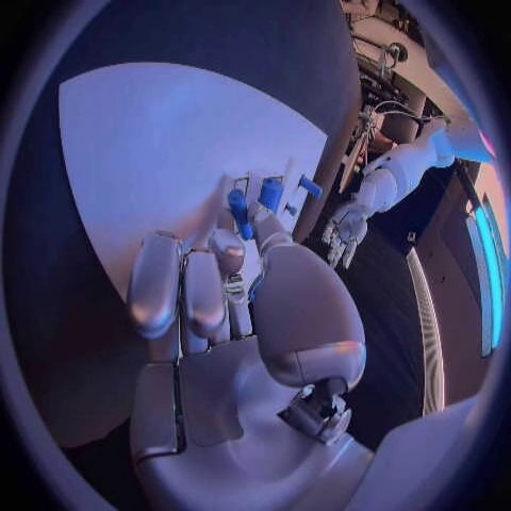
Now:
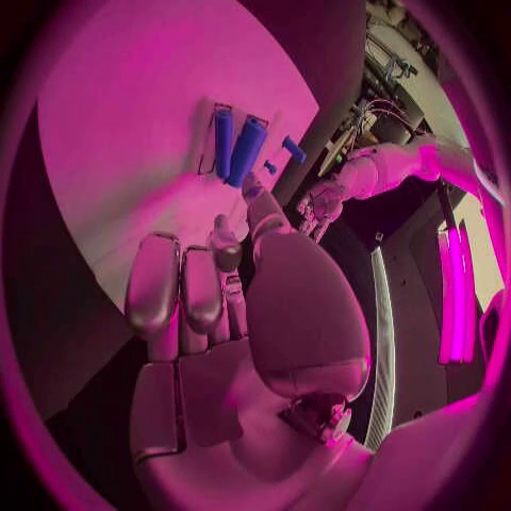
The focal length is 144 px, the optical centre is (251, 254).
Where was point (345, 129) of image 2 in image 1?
[357, 138]
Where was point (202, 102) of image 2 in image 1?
[223, 180]
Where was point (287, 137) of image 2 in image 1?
[302, 177]
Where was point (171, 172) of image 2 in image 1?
[205, 242]
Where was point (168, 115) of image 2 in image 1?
[196, 199]
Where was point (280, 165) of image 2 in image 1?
[299, 204]
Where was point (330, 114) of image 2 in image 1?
[339, 135]
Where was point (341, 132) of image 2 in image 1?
[353, 142]
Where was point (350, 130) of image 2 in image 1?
[362, 137]
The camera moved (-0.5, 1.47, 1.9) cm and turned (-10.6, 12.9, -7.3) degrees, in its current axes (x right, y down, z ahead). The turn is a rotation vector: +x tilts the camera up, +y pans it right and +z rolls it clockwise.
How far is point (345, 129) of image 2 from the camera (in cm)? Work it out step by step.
Same point in image 1: (357, 138)
Lens distortion: too large to triangulate
Depth by eye ≈ 105.4 cm
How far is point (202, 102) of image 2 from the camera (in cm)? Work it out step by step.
Same point in image 1: (223, 180)
Lens distortion: too large to triangulate
Depth by eye ≈ 8.5 cm
